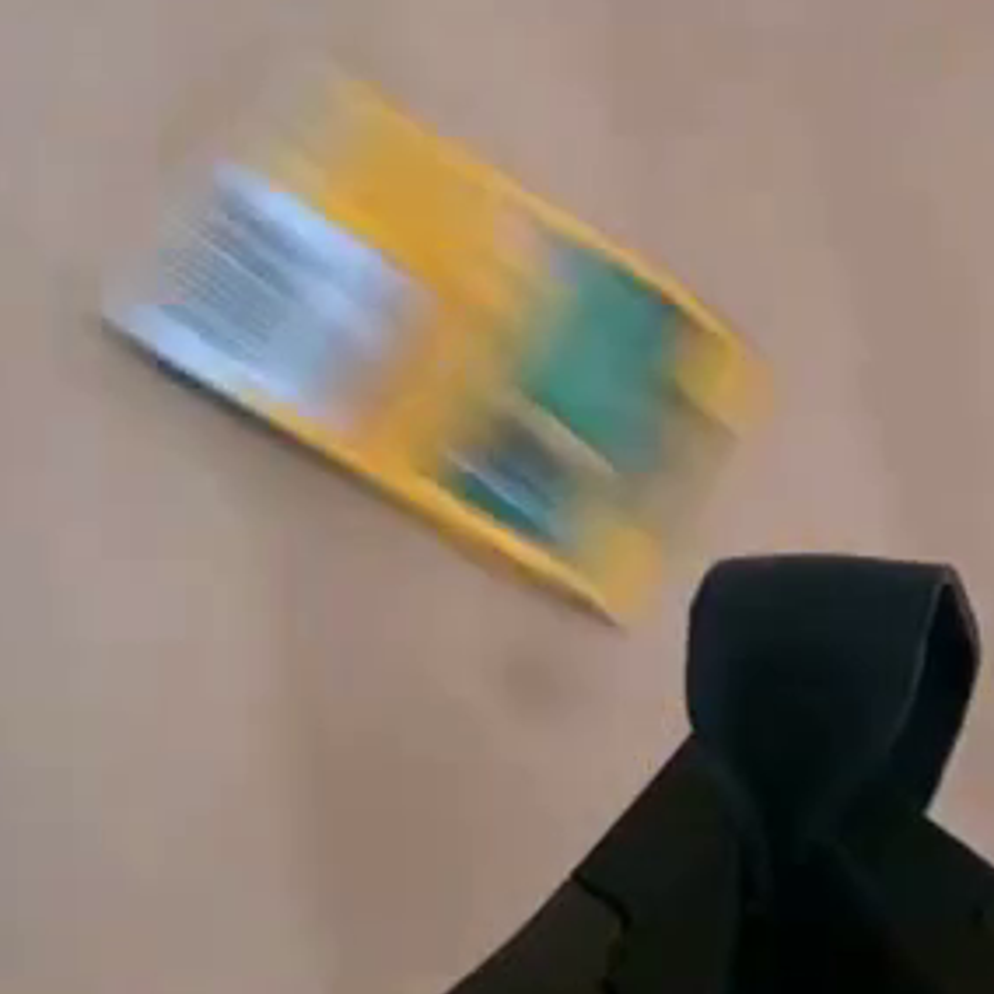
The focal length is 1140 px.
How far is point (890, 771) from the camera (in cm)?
8.7
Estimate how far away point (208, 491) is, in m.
0.231
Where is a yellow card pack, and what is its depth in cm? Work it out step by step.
Location: (369, 295)
Endpoints: (204, 188), (699, 499)
Apparent size = √((699 − 204)² + (499 − 188)²) = 585 px
True size ≈ 12.0 cm
Distance from the camera = focal length × true size / apparent size = 1140 × 12.0 / 585 = 23.4 cm
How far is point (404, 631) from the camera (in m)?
0.236
